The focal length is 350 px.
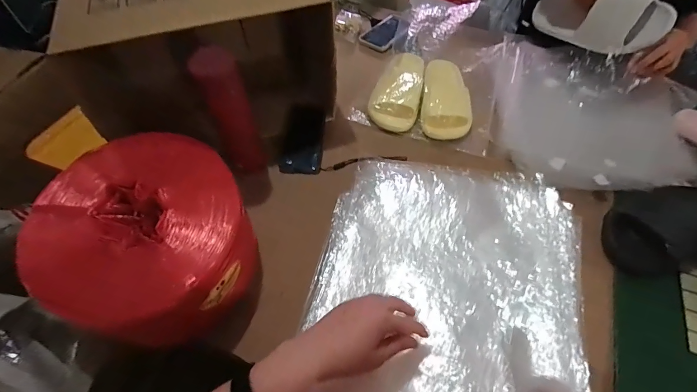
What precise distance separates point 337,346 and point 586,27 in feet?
2.706

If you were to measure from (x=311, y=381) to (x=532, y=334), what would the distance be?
0.276m

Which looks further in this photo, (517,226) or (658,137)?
(658,137)

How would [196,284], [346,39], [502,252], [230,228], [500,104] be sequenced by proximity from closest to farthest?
[196,284]
[230,228]
[502,252]
[500,104]
[346,39]

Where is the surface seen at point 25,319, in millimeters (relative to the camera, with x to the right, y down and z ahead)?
(-504, 193, 541)

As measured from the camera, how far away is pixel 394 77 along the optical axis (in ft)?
2.484

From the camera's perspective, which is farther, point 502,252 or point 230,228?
point 502,252

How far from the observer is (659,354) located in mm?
449

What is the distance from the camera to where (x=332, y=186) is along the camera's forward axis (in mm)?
737

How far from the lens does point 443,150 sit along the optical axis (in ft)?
2.277

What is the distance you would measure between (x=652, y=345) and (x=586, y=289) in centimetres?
9.9

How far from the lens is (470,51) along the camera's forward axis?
928 mm

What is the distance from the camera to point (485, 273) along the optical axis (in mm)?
487

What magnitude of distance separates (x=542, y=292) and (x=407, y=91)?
455mm

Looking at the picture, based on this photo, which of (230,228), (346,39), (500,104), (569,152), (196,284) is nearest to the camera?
(196,284)

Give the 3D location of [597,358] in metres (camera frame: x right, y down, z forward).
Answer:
(0.338, 0.221, 0.471)

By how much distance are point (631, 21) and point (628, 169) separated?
332 mm

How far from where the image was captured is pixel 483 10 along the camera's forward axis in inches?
83.85

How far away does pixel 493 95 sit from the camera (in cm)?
75.9

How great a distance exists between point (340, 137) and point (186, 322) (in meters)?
0.436

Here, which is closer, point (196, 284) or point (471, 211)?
point (196, 284)

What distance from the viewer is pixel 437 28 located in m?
0.791

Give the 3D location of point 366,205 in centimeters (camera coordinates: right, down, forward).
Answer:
(3.0, 1.5, 56.2)
